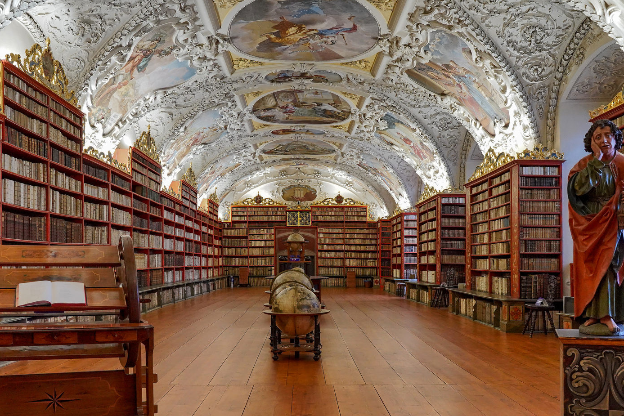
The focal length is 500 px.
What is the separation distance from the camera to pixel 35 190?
751 cm

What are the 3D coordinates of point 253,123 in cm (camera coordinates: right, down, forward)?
(-211, -300, 1789)

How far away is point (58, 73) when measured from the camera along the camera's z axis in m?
8.31

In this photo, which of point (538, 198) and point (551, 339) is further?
point (538, 198)

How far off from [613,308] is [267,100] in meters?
13.3

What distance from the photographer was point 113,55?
30.1 ft

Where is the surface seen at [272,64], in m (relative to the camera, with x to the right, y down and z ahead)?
(-0.99, -3.63, 12.70)

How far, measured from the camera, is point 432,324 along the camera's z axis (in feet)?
34.8

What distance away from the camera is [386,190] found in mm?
24774

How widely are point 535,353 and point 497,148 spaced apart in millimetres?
5620

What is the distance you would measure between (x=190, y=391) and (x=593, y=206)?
3977 millimetres

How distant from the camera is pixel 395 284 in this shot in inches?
801

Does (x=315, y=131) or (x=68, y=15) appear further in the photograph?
(x=315, y=131)

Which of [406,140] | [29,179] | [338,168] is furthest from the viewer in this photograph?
[338,168]

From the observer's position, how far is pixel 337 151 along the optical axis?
71.8 ft

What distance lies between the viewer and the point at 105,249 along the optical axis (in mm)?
3981

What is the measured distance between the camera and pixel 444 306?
14559 mm

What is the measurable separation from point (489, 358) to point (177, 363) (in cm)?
419

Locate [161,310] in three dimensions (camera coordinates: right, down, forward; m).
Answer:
(-4.00, 2.73, 13.16)

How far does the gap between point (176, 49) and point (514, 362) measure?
28.6 ft

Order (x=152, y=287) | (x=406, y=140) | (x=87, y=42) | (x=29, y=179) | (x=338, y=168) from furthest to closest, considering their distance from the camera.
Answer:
(x=338, y=168) → (x=406, y=140) → (x=152, y=287) → (x=87, y=42) → (x=29, y=179)

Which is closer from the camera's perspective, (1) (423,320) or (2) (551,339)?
(2) (551,339)

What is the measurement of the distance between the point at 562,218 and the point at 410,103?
5.58 m
